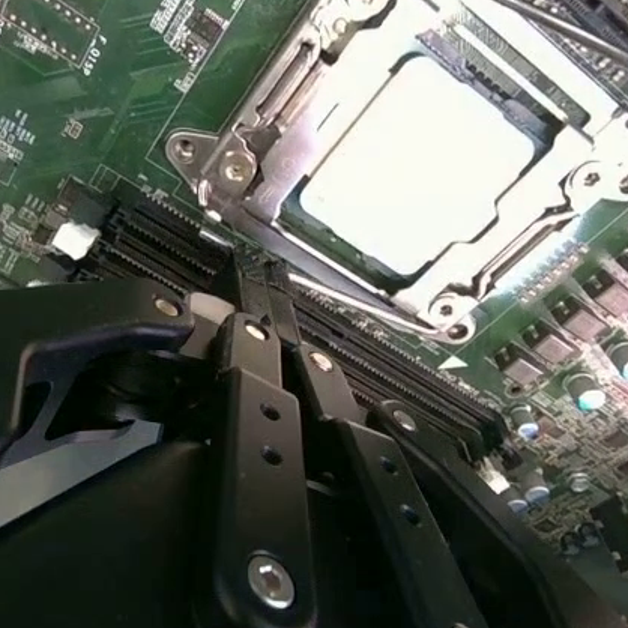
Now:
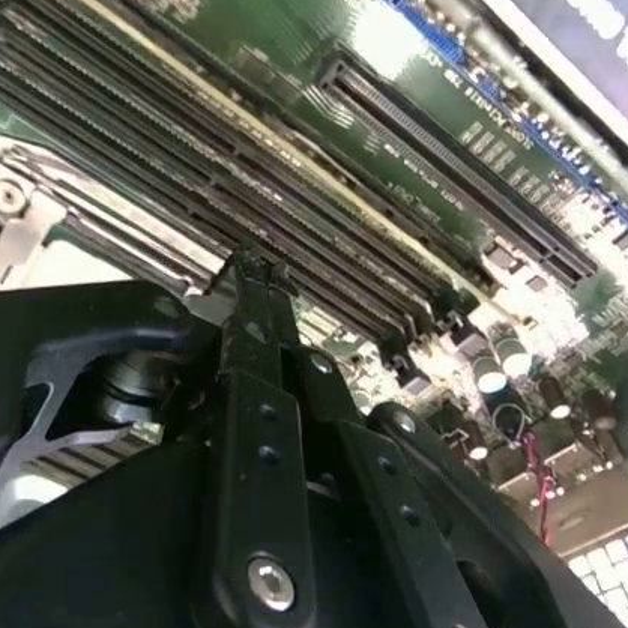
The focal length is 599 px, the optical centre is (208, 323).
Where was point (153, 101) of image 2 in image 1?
out of view
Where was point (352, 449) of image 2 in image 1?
on the gripper
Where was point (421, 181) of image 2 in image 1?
out of view
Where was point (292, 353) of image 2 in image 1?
on the gripper
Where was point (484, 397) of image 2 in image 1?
out of view
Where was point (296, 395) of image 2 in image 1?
on the gripper
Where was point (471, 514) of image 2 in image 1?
on the gripper
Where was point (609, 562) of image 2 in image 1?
out of view
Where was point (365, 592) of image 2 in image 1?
on the gripper
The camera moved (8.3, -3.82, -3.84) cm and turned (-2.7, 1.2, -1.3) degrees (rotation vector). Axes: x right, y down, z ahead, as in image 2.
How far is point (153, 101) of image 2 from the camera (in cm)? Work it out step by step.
Match in image 1: out of view, so can't triangulate
Estimated depth: about 14.0 cm
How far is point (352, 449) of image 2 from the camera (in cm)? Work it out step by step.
Match in image 1: it moves with the camera, so can't triangulate
Estimated depth: about 9.2 cm
